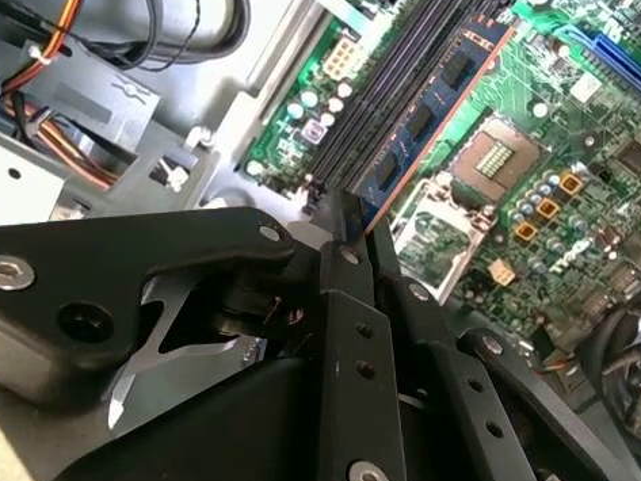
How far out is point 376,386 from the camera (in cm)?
7.8

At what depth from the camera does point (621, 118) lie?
0.954 ft

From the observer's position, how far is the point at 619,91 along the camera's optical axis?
11.17 inches

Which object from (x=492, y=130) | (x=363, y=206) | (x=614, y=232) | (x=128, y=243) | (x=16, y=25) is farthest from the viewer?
(x=614, y=232)

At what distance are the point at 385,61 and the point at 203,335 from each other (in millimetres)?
207

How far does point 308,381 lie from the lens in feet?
0.270

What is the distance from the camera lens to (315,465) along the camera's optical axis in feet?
0.206

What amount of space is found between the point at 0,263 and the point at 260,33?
24.5 centimetres

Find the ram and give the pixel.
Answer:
(434,119)

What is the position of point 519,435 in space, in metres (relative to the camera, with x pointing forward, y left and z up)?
(0.101, -0.038, -0.037)

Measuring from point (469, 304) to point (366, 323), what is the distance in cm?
27.5

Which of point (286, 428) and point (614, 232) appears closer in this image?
point (286, 428)

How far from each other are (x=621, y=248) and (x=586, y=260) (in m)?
0.022

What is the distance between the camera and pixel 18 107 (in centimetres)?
24.1

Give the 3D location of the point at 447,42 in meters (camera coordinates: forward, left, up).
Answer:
(0.267, -0.064, 0.100)

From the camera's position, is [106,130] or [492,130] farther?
[492,130]

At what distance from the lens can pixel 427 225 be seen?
32.5 cm

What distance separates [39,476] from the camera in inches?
2.35
